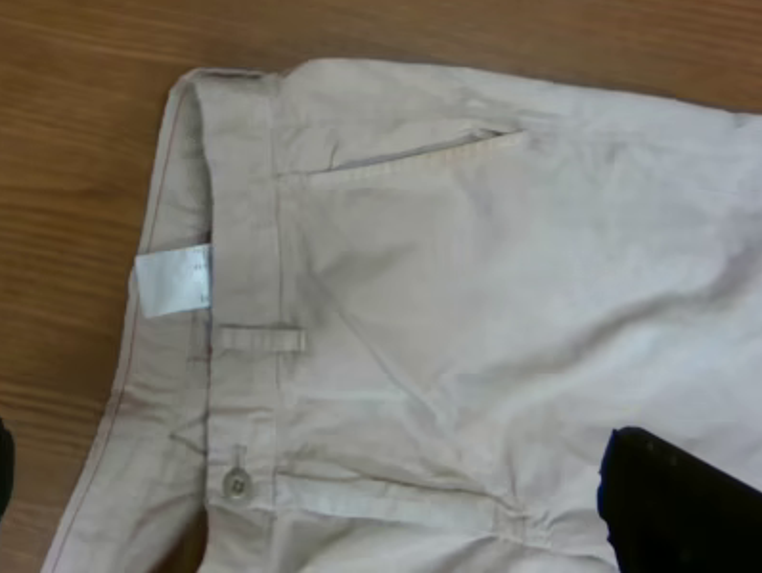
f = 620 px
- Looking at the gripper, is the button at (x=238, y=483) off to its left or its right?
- left
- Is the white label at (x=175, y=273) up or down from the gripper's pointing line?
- Move the gripper down.
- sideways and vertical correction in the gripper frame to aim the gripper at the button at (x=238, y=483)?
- Go 4.3 cm to the left and 22.9 cm down.
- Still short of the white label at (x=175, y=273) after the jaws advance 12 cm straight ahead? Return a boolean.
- true
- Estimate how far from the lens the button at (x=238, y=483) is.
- About 37.2 cm.
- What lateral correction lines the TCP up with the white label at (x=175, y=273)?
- Should be 8.1 cm to the left.
